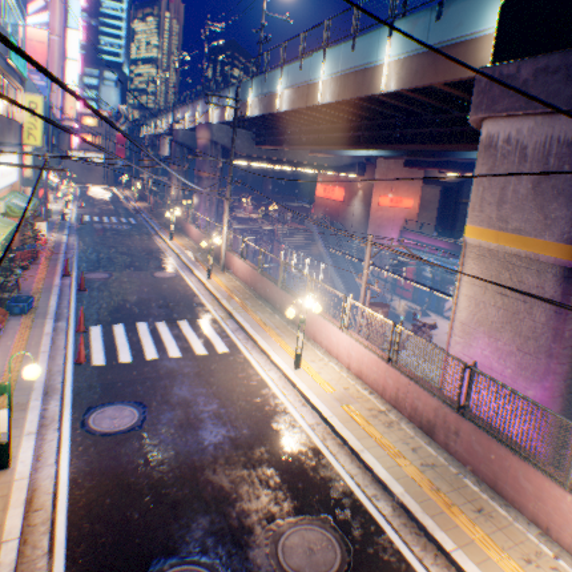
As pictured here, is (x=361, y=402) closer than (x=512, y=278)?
No

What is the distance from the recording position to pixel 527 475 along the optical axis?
8239mm

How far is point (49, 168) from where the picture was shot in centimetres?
944

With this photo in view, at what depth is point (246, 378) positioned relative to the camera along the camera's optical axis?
43.2 feet

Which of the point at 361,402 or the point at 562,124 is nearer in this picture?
the point at 562,124

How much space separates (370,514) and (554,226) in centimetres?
703

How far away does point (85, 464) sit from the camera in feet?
30.3

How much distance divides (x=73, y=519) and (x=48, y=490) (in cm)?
94

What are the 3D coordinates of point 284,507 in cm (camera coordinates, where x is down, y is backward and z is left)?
(405, -854, -1)

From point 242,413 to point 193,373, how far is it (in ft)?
8.24

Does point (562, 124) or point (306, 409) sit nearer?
point (562, 124)

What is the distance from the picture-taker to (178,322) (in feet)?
55.6

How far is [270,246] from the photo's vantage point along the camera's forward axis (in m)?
43.0

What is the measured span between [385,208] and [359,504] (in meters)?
38.5

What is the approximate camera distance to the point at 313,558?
297 inches

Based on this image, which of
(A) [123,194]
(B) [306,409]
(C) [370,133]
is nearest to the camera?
(B) [306,409]

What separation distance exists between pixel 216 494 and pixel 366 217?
125 feet

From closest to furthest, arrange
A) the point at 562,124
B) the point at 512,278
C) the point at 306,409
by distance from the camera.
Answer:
the point at 562,124 → the point at 512,278 → the point at 306,409

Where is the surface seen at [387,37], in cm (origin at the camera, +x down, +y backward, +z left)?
(-929, -1465, -381)

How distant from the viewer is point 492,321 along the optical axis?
1060cm

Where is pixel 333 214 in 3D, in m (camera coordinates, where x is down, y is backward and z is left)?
(-8.70, -49.89, -5.76)

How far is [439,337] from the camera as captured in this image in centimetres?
3506

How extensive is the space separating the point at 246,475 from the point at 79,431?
3.93m
